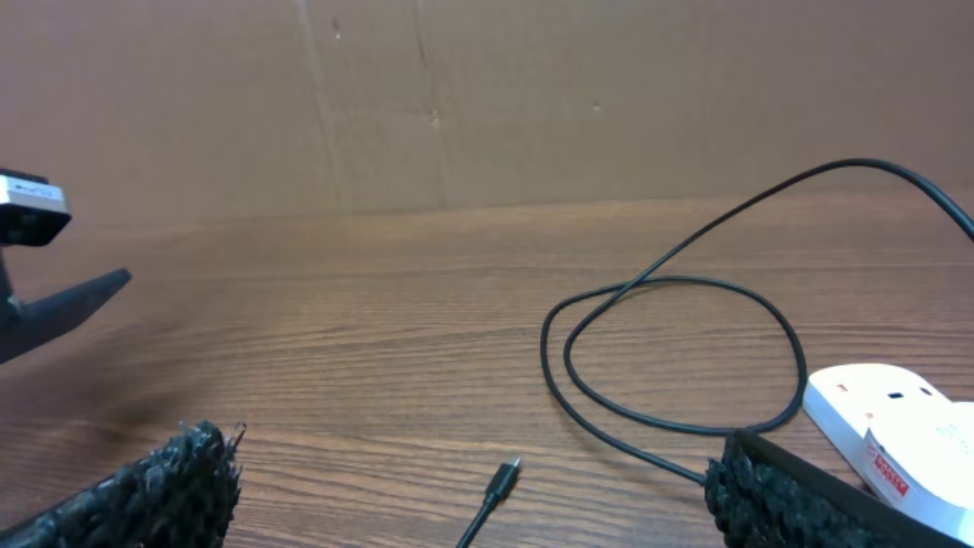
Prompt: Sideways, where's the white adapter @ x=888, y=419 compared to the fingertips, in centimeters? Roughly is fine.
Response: Right: 21 cm

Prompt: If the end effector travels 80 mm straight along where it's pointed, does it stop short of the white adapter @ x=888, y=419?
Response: Yes

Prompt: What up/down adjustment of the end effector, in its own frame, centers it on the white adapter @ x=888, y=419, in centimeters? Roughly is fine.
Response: Down: 10 cm

